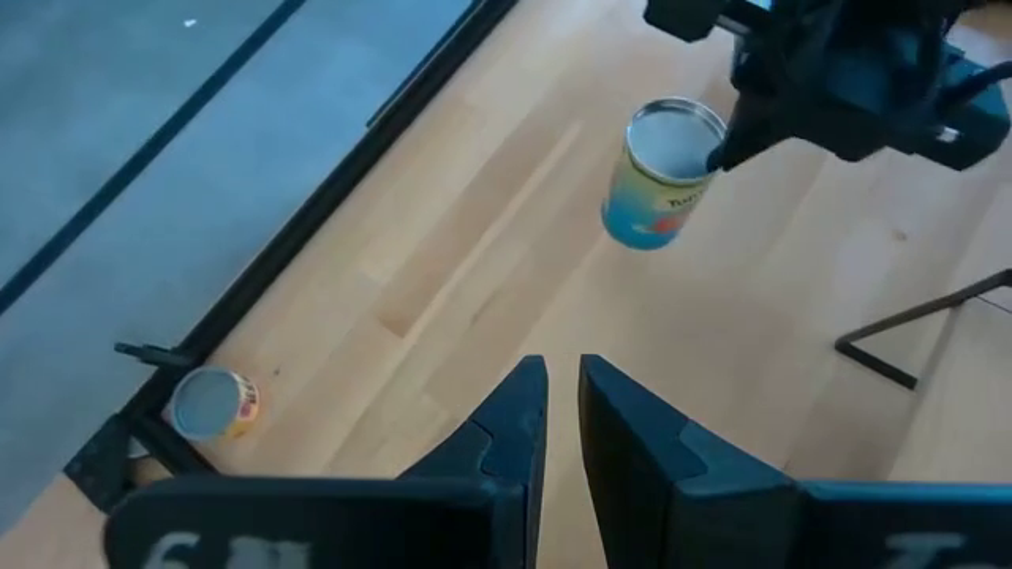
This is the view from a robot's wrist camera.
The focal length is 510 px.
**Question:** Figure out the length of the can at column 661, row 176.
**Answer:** Approximately 11.2 cm

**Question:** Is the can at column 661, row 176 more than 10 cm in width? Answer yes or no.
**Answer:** No

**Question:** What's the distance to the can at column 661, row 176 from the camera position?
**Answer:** Approximately 32.1 cm

